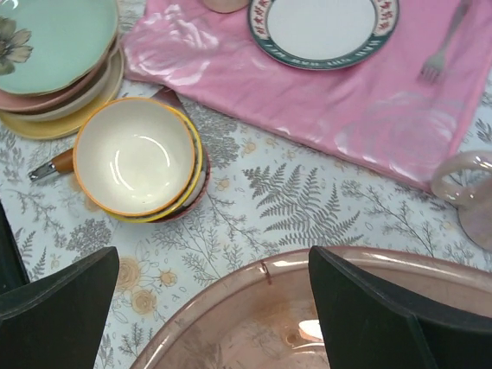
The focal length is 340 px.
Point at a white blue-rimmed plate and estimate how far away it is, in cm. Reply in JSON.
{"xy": [316, 34], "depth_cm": 46.2}
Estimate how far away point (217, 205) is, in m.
0.414
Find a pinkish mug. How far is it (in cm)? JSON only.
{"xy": [471, 200], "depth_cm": 33.9}
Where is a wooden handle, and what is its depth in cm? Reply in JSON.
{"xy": [62, 162], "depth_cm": 43.6}
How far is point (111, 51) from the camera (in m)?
0.450
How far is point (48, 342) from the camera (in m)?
0.088
